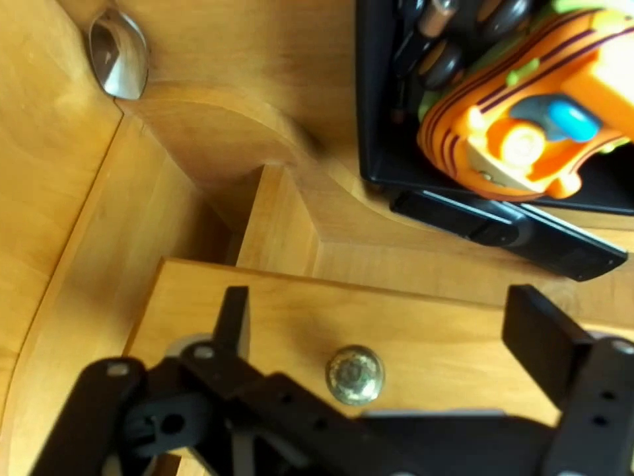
The camera is separated from the surface at <380, 59> by 23.6 cm.
The camera is separated from the orange toy car at <551, 112> by 20.7 cm.
The camera is separated from the black tray at <369, 152> by 29.0 cm.
